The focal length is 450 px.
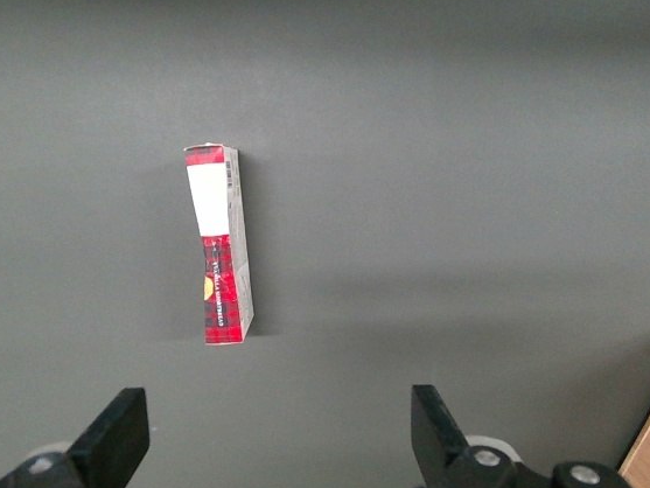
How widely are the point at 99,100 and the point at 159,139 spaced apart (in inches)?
3.03

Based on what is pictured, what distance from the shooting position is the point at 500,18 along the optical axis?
0.49m

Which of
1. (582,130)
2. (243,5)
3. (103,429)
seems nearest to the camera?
(103,429)

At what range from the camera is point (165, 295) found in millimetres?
540

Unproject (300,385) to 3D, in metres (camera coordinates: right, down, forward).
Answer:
(-0.031, 0.179, 0.568)

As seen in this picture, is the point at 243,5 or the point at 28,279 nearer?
the point at 243,5

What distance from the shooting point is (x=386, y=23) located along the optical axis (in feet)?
1.61

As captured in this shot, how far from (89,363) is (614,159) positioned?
67.4 centimetres

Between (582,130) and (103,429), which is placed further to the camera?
(582,130)

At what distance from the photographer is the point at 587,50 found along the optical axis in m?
0.51

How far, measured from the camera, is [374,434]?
0.59 meters

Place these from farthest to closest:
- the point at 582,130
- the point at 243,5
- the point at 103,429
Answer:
1. the point at 582,130
2. the point at 243,5
3. the point at 103,429

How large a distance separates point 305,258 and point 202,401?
22.6 centimetres

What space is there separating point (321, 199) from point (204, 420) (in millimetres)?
320

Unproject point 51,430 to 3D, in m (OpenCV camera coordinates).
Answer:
(-0.359, 0.245, 0.578)

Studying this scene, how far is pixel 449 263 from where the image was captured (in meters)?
0.55

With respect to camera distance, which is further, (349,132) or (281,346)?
(281,346)

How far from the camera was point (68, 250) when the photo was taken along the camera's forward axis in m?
0.52

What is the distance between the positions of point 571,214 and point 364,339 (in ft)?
0.93

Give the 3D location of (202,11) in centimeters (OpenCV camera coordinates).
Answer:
(-13.3, -25.2, 48.4)

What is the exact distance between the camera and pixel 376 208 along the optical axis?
0.53 m

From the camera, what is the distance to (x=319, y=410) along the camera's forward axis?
1.892ft

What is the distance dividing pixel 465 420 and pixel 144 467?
44.5 centimetres
